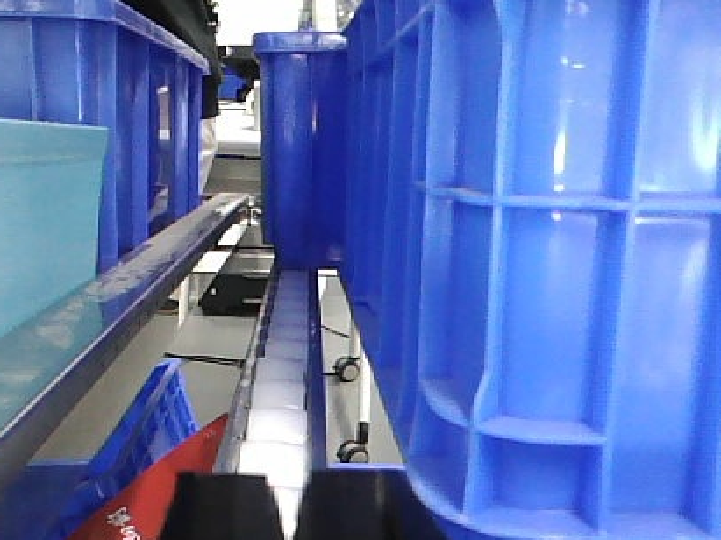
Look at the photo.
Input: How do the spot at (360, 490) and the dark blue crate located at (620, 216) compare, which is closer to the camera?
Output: Should be the spot at (360, 490).
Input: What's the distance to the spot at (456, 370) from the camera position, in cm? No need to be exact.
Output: 25 cm, roughly.
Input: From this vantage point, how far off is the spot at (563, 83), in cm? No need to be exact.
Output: I'd estimate 22 cm.
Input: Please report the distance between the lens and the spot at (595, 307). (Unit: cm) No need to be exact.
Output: Estimated at 23 cm.
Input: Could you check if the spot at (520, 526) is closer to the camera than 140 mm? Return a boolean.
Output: false
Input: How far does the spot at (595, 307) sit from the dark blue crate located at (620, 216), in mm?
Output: ~24 mm
